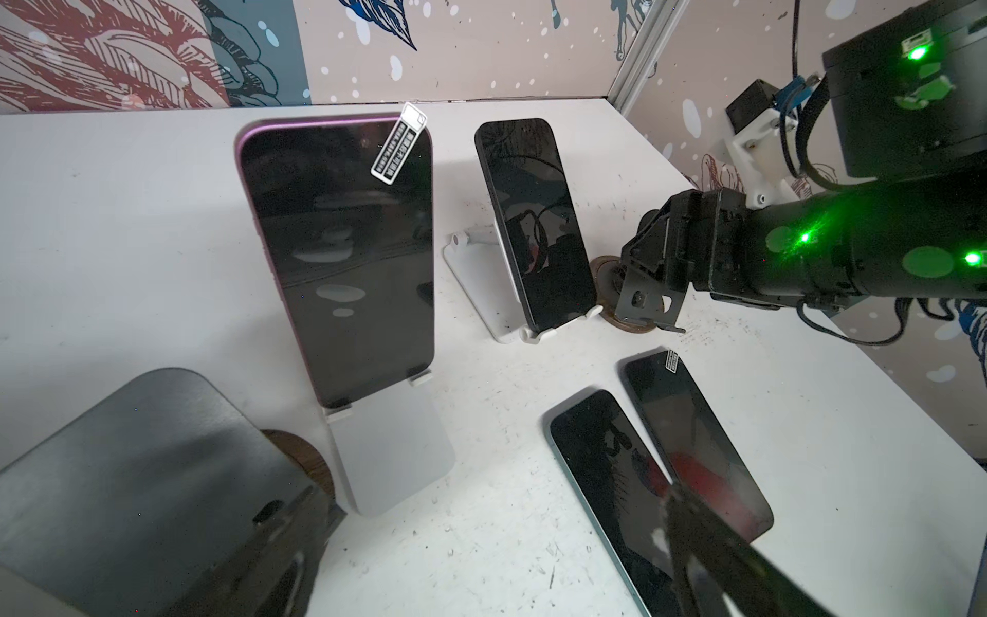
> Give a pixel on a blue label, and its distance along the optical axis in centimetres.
I can't find the blue label in this picture.
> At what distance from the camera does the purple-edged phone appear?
15.2 cm.
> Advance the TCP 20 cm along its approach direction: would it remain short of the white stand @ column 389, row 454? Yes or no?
No.
